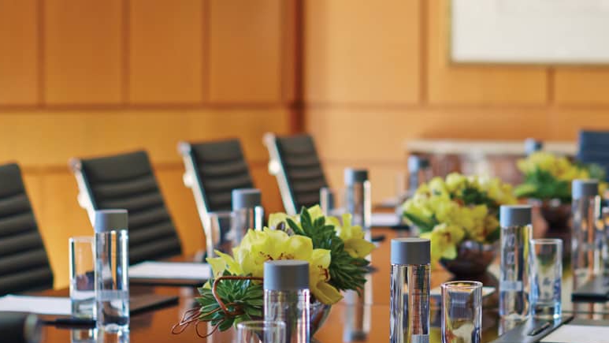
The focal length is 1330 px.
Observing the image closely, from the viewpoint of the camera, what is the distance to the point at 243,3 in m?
7.70

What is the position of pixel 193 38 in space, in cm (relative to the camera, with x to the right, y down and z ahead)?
(-60, -73, 741)

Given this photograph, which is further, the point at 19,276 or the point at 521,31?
the point at 521,31

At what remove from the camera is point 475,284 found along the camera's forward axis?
2.31 meters

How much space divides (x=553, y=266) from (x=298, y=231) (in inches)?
26.0

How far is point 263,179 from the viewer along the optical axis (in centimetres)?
795

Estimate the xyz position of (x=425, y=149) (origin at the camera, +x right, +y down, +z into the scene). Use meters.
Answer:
(0.70, -0.13, 7.69)

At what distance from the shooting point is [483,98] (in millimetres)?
7943

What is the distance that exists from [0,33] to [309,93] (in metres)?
2.36

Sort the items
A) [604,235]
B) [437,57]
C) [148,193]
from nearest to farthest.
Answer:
[604,235], [148,193], [437,57]

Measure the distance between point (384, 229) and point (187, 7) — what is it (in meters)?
2.80

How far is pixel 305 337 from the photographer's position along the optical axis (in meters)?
2.04

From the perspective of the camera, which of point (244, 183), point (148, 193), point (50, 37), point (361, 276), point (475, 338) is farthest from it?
point (50, 37)

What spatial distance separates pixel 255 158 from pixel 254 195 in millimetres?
4120

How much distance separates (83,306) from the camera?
3.03 m

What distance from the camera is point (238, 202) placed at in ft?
12.3

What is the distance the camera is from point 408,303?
235 cm

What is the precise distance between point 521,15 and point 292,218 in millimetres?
5356

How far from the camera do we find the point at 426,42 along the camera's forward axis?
26.3 feet

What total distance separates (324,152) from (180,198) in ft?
3.97

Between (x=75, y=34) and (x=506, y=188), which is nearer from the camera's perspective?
(x=506, y=188)

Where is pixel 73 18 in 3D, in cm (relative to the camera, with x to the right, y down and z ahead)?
(-113, -75, 674)

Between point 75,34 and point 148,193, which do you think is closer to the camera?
point 148,193
